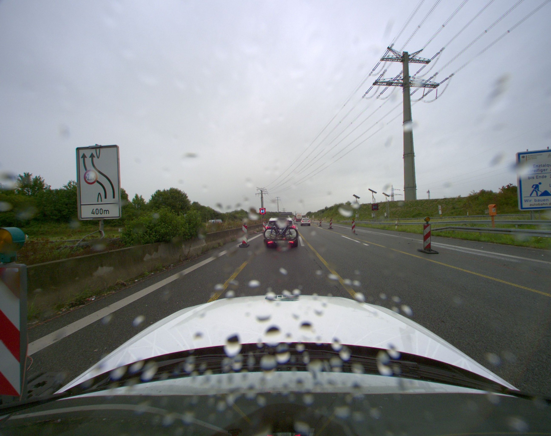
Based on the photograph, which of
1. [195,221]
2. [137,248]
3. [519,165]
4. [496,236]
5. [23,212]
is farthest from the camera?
[23,212]

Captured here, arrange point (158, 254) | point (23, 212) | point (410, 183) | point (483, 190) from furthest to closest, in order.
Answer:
point (410, 183) → point (483, 190) → point (23, 212) → point (158, 254)

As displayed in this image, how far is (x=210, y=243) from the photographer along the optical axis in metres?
10.5

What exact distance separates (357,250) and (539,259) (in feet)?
18.4

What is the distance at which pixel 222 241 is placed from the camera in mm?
11707

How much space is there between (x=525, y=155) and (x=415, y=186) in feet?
214

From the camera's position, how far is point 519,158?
589 inches

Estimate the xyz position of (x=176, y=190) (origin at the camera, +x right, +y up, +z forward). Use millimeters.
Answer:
(-32971, 8413, 65773)

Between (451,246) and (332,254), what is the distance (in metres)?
6.28

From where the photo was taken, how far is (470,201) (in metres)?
48.6

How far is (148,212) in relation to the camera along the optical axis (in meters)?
7.93

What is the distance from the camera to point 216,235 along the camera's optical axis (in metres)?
11.6

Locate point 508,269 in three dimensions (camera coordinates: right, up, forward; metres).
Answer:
(6.27, -1.43, 5.63)

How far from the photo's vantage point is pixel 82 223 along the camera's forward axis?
45716mm

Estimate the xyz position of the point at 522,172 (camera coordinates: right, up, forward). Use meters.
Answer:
(17.62, 3.18, 14.93)

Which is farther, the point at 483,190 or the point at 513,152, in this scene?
the point at 483,190

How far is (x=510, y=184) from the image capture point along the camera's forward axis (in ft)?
50.6

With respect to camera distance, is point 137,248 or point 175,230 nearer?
point 137,248

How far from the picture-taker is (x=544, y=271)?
5.38m

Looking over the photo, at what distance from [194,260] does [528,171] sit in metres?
22.8

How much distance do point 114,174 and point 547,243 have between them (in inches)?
661

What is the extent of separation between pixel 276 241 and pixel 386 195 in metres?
41.3

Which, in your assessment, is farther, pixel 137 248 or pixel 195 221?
pixel 195 221
